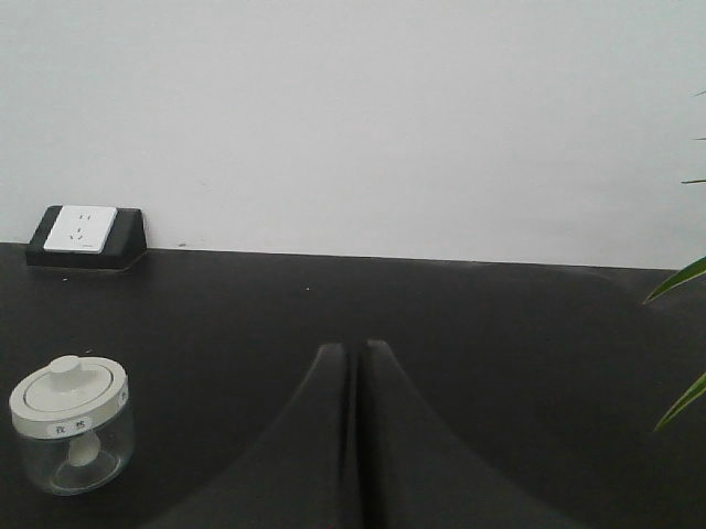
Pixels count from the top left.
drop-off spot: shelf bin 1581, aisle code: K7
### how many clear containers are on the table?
there's just one.

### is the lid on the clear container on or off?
the lid is on.

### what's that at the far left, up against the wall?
it's a black block with a white power socket panel on it.

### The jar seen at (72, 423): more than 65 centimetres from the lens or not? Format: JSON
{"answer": false}

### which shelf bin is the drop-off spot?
shelf bin 1581

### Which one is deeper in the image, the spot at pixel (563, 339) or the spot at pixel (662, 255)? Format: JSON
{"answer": "spot at pixel (662, 255)"}

